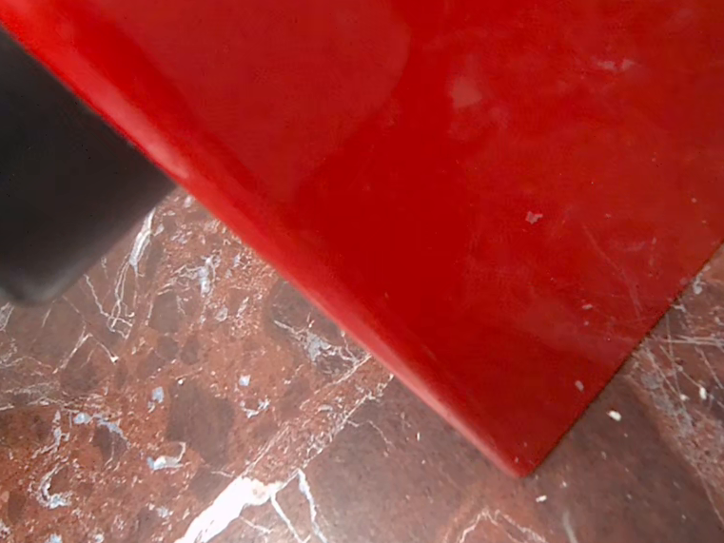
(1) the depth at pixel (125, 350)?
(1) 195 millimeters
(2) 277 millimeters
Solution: 2
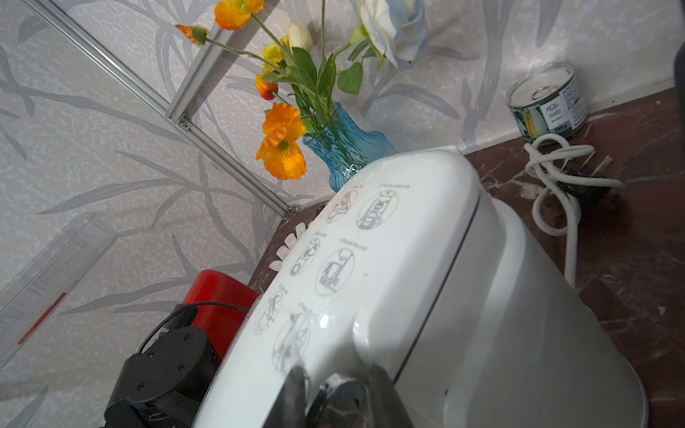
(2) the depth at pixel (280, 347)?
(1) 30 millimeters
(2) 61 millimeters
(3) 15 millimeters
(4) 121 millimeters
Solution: 4
